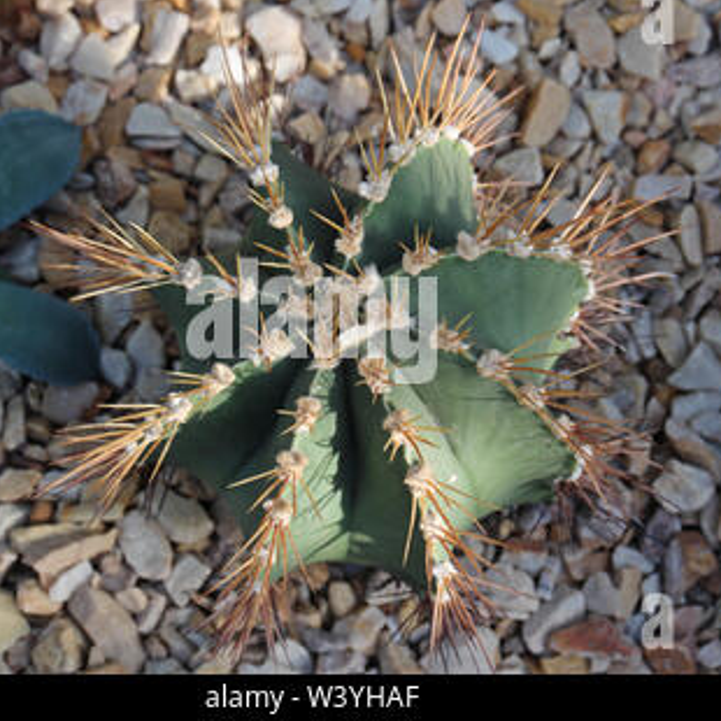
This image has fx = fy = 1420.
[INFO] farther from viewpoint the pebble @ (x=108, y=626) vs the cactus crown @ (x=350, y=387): The pebble
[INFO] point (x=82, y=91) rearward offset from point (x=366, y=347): 15.7 centimeters
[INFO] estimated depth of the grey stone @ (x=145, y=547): 60.2 centimeters
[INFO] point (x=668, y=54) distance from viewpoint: 68.8 centimeters
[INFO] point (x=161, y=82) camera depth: 66.3 centimeters
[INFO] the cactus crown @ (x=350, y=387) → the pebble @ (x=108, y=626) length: 16.5 centimeters
